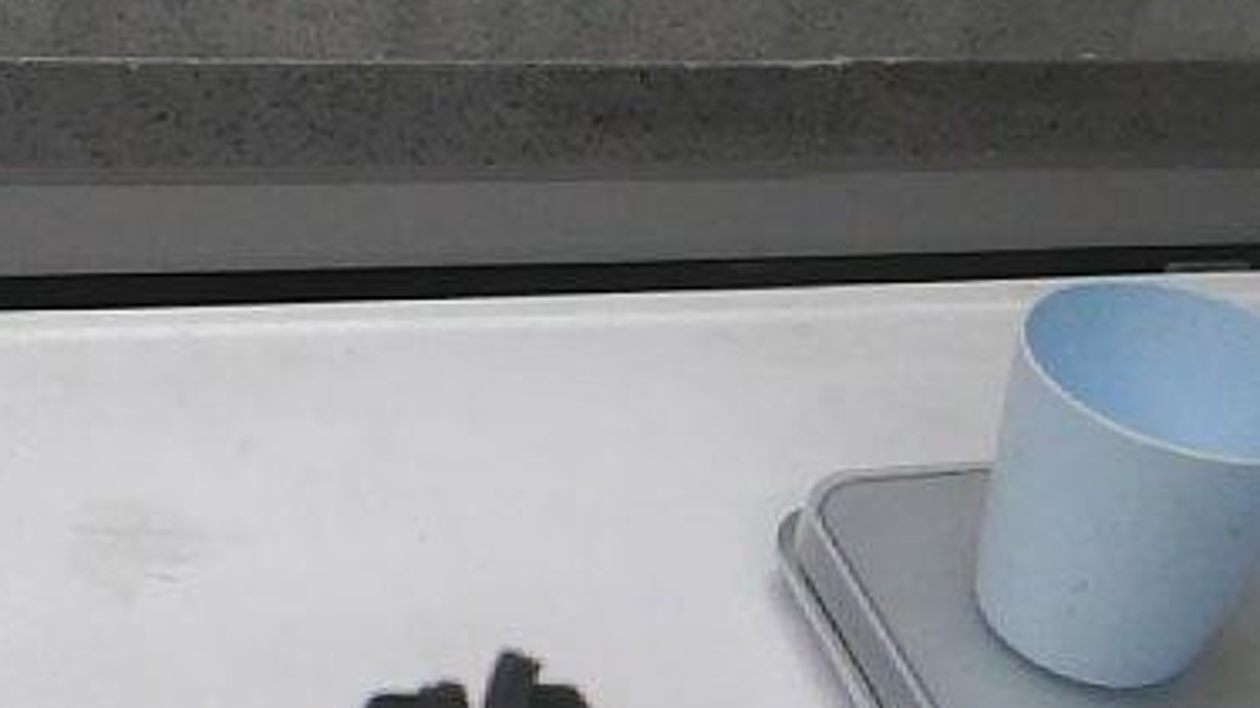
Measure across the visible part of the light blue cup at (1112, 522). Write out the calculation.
Actual size ≈ 10.0 cm
Edge pixels: (1041, 665), (1223, 300)
Size in the image = √((1223 - 1041)² + (665 - 300)²) = 408 px
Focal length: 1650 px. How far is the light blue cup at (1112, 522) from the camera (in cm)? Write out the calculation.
Distance = focal length × actual size / size in the image = 1650 × 10.0 / 408 = 40.4 cm
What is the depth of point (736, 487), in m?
0.536
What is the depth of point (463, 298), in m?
0.626
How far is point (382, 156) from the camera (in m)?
0.566
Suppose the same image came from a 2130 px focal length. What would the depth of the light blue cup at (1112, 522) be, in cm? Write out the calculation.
Distance = focal length × actual size / size in the image = 2130 × 10.0 / 408 = 52.2 cm
